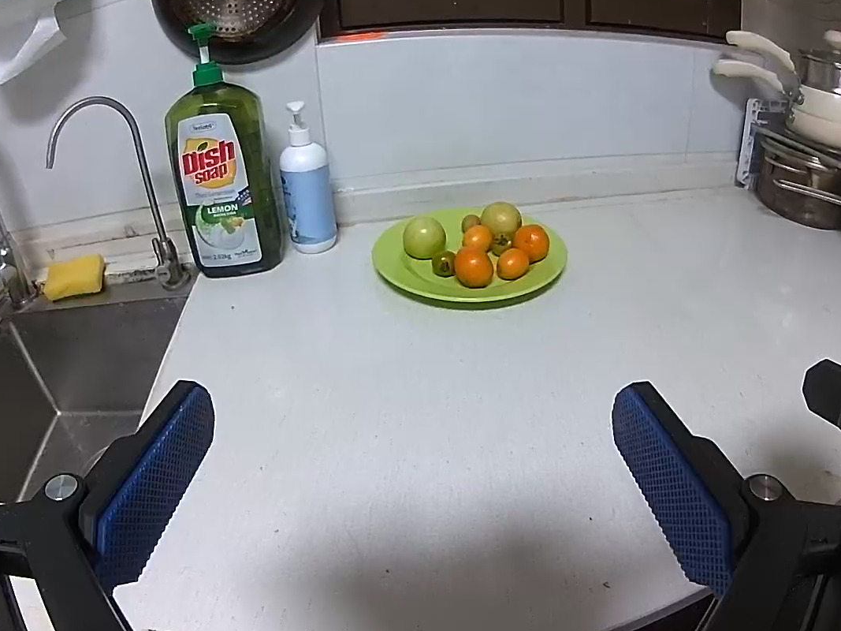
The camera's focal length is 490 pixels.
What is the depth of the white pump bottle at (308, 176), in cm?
58.6
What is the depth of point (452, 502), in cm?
28.1
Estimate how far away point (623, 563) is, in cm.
22.3
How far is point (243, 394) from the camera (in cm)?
37.8
